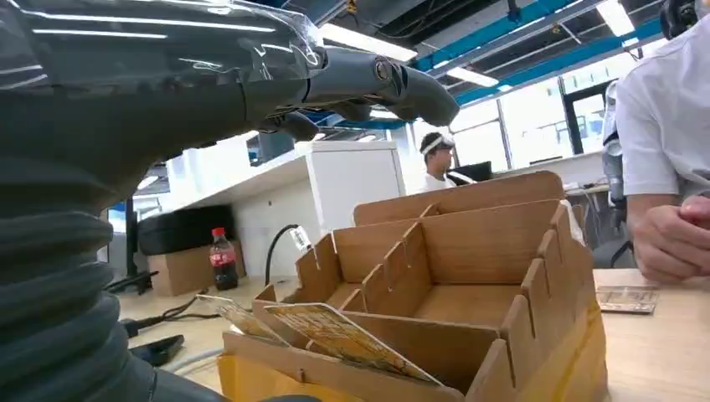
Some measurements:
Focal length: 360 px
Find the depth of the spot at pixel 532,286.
It's roughly 0.148 m from the lens.
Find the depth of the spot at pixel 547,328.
It's roughly 0.156 m from the lens.
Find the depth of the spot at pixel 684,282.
It's roughly 0.347 m from the lens.
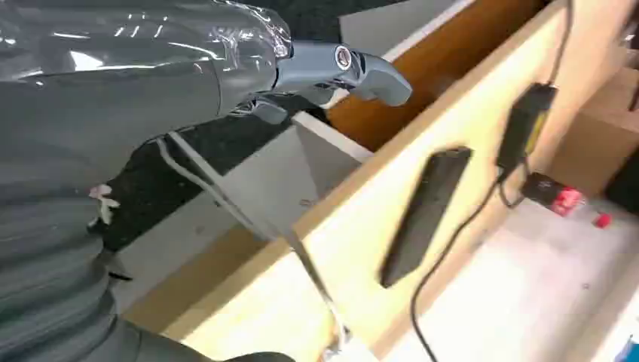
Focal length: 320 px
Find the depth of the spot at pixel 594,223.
It's roughly 0.731 m from the lens.
